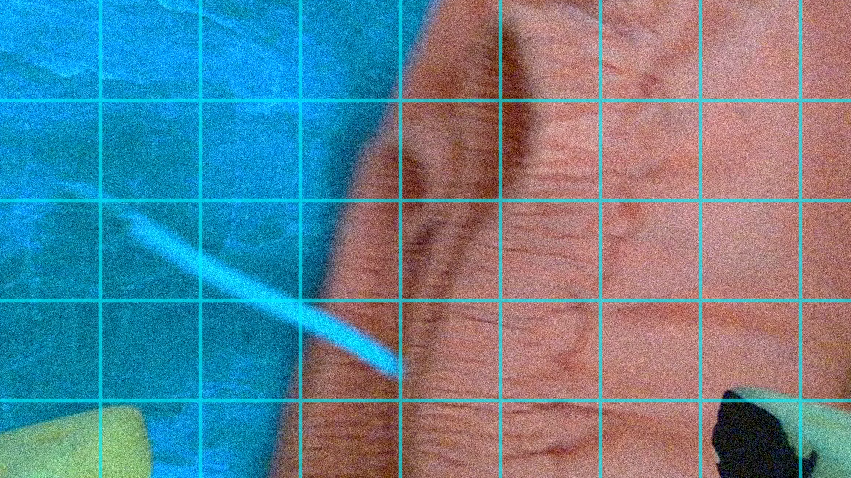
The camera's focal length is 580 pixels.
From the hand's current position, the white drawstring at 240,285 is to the left.
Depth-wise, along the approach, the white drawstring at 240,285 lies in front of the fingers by 2.2 in.
